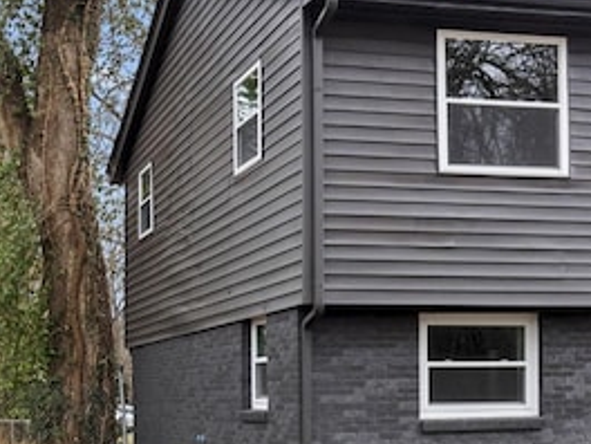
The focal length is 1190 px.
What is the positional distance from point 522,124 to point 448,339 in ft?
7.09

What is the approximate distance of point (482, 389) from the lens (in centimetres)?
1117

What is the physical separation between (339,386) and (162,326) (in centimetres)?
688

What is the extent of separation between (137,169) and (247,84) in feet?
22.7

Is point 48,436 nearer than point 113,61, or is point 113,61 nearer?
point 48,436

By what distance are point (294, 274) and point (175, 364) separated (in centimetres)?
646

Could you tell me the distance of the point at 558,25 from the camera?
36.6 feet

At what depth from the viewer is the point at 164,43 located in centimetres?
1695

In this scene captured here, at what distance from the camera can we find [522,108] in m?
11.2

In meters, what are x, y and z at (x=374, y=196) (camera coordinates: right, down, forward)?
(0.72, -0.23, 10.68)

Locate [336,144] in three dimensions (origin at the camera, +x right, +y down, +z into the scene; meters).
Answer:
(0.37, -0.69, 10.67)

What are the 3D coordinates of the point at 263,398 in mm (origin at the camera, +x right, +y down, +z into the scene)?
(-348, 1889, 12760)

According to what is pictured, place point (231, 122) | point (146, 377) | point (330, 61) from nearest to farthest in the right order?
point (330, 61), point (231, 122), point (146, 377)

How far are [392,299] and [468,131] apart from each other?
1783mm

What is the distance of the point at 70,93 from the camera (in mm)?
16520

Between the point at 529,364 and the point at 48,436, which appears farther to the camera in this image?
the point at 48,436

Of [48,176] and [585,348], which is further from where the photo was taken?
[48,176]

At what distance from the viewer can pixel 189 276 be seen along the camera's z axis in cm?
1551

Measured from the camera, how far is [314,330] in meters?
10.8

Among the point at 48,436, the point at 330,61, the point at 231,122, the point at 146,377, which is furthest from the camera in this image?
the point at 146,377

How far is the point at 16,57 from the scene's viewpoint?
17.8 m

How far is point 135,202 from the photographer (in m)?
19.5

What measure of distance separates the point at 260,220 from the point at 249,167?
0.71m
